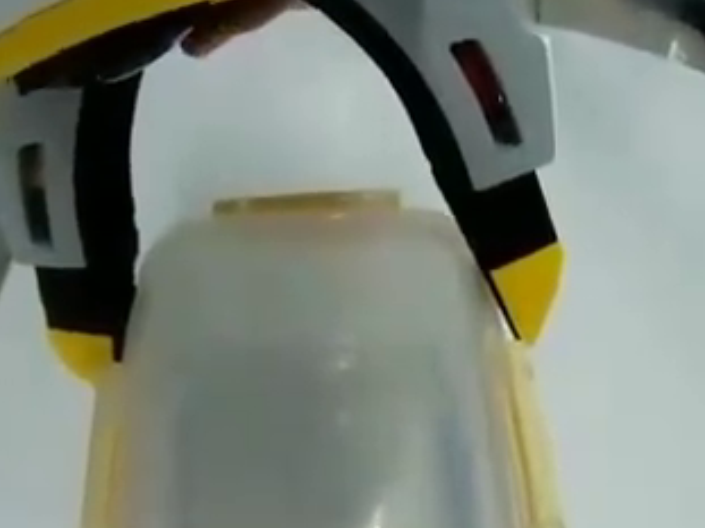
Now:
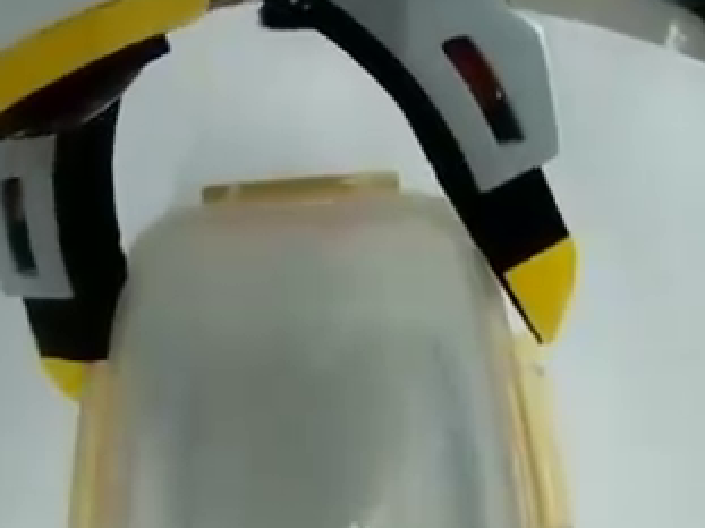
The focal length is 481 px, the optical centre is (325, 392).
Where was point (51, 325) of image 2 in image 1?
moved
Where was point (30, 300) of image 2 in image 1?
moved
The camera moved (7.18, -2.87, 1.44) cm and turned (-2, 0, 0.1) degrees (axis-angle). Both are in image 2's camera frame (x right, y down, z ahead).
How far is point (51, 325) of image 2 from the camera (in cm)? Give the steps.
Match in image 1: it moved, so can't triangulate
Depth by eye: about 11.7 cm
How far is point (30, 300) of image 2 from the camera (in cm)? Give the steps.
Match in image 1: it moved, so can't triangulate
Depth by eye: about 10.9 cm
